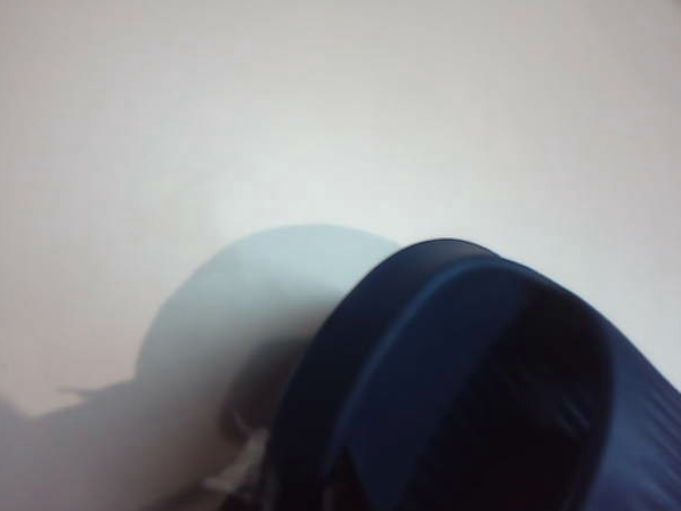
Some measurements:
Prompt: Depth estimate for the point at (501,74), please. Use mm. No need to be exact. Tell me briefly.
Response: 235 mm.

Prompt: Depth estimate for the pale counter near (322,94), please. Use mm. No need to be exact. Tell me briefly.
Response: 180 mm.

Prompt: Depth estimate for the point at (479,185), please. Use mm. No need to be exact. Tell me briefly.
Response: 212 mm.

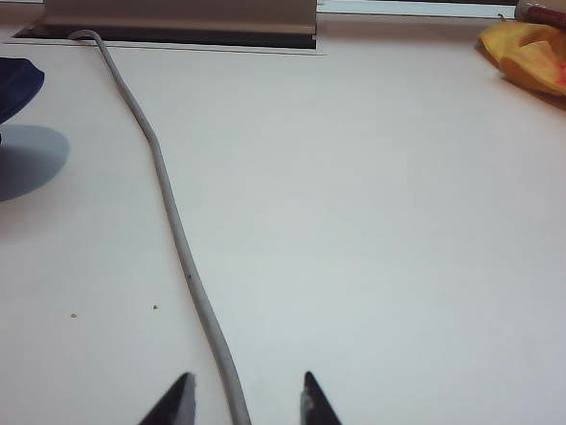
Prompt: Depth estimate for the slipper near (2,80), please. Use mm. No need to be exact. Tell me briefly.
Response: 272 mm.

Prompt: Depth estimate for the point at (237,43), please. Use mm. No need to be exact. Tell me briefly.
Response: 526 mm.

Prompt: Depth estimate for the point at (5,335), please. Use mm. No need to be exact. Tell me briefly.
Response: 224 mm.

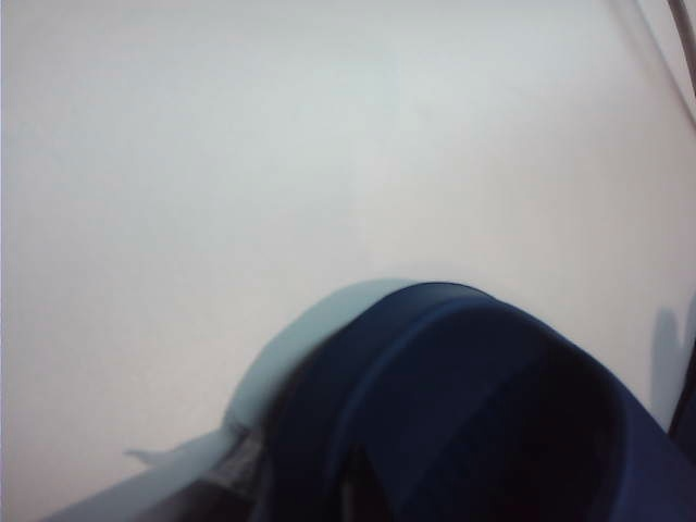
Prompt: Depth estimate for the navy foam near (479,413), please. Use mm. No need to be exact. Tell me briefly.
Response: 133 mm.

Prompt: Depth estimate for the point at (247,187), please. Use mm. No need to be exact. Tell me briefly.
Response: 113 mm.

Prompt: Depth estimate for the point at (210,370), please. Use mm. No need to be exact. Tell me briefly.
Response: 103 mm.

